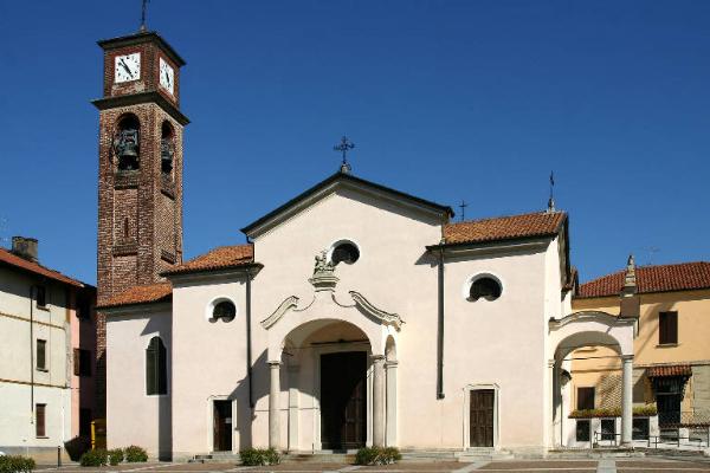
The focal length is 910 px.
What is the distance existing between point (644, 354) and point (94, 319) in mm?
24281

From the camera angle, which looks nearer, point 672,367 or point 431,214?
point 431,214

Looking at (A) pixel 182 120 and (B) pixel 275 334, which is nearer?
(B) pixel 275 334

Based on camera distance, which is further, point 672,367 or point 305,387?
point 672,367

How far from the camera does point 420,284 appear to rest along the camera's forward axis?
27891mm

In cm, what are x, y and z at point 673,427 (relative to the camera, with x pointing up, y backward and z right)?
(-635, -3030, 1059)

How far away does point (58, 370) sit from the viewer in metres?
38.8

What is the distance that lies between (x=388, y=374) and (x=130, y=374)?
1045 cm

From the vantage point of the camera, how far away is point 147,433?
104 ft

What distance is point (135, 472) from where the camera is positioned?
82.9 ft

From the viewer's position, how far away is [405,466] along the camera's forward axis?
80.4ft

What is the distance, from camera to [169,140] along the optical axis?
39188 mm

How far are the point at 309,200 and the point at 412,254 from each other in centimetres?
400

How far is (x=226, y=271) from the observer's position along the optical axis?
30.3 meters

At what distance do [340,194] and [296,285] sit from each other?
3.26 metres

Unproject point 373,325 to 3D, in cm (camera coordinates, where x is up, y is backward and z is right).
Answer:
(-261, -2669, 54)

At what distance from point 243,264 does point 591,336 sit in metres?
11.3

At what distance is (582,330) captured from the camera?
26.7 meters

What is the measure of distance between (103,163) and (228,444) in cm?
1411

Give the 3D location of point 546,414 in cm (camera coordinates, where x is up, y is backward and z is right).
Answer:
(-504, -2581, 541)

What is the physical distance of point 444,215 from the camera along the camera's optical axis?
91.6 feet
